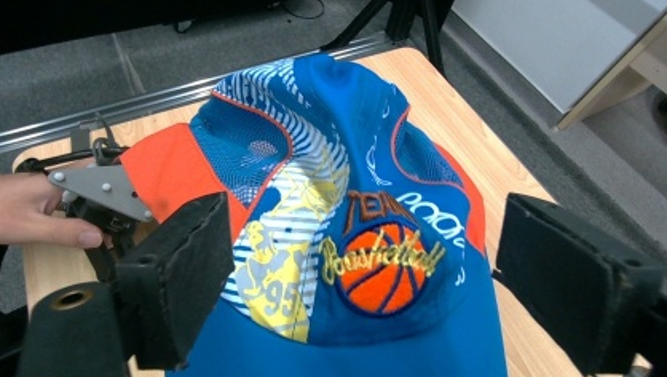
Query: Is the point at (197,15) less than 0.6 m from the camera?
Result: No.
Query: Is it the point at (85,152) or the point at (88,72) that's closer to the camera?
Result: The point at (85,152).
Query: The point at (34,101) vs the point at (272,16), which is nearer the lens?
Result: The point at (34,101).
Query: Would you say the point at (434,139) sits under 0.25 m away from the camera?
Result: No.
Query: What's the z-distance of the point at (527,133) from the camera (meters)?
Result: 1.41 m.
